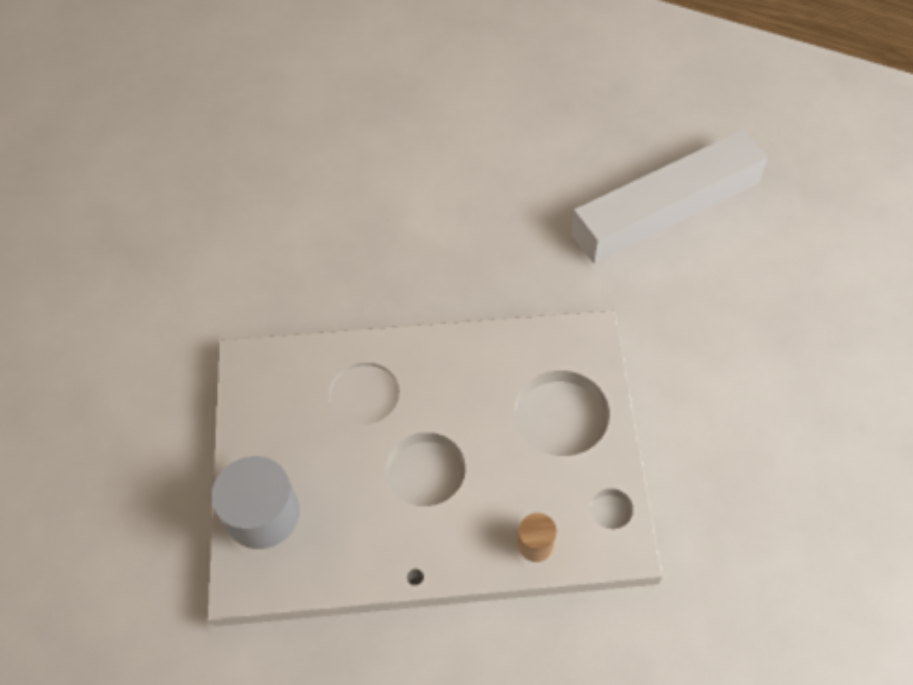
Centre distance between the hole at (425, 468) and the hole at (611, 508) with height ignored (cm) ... 9 centimetres
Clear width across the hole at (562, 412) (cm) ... 5 centimetres
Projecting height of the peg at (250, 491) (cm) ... 3 centimetres
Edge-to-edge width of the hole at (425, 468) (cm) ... 4 centimetres
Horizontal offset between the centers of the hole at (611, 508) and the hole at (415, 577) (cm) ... 9 centimetres
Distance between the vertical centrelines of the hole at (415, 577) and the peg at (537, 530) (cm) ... 6 centimetres
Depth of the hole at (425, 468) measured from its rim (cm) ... 1 centimetre
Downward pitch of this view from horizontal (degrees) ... 60 deg
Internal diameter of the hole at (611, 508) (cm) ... 2 centimetres
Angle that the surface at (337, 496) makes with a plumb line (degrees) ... 90 deg
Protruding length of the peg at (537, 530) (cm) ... 2 centimetres
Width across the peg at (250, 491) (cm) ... 3 centimetres
